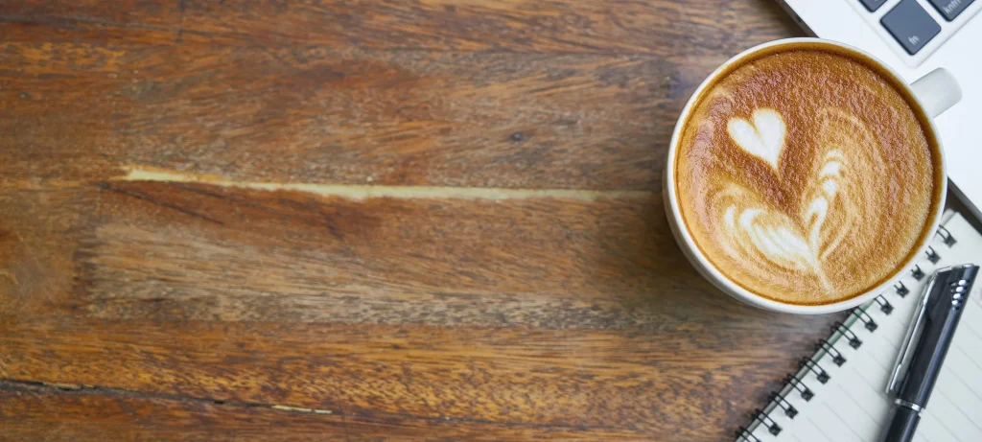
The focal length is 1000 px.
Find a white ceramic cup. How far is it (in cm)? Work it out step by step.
Pixel: (930, 104)
Edges: (689, 256), (956, 85)
Apparent size = √((956 − 689)² + (256 − 85)²) = 317 px
True size ≈ 10.2 cm
Depth = focal length × true size / apparent size = 1000 × 10.2 / 317 = 32.2 cm
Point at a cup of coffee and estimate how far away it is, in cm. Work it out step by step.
Pixel: (808, 174)
Edges: (676, 239), (958, 97)
Apparent size = √((958 − 676)² + (239 − 97)²) = 316 px
True size ≈ 10.1 cm
Depth = focal length × true size / apparent size = 1000 × 10.1 / 316 = 32.0 cm
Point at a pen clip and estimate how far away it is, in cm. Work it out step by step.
Pixel: (912, 337)
Edges: (890, 393), (938, 269)
Apparent size = √((938 − 890)² + (393 − 269)²) = 133 px
True size ≈ 4.5 cm
Depth = focal length × true size / apparent size = 1000 × 4.5 / 133 = 33.8 cm
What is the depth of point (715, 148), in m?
0.322
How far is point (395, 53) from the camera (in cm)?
36.4
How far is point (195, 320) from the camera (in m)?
0.359
